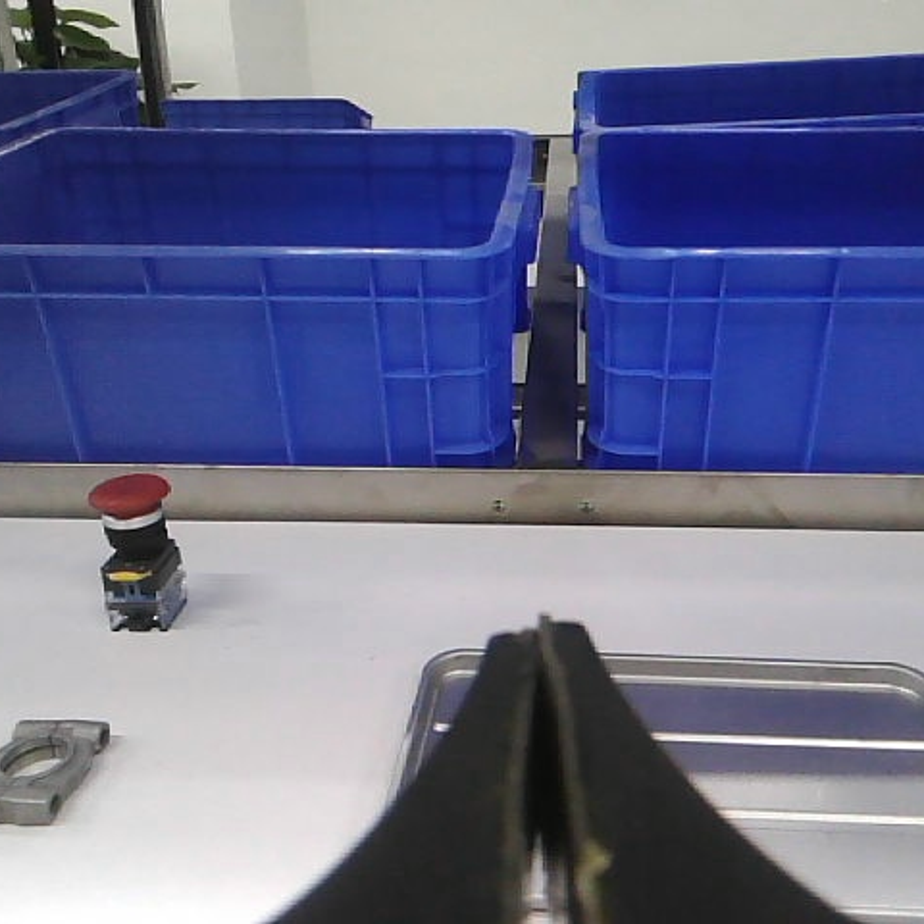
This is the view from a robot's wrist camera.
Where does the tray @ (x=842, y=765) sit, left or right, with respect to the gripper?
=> right
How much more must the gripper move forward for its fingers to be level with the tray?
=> 22.7 centimeters
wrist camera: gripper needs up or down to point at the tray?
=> down
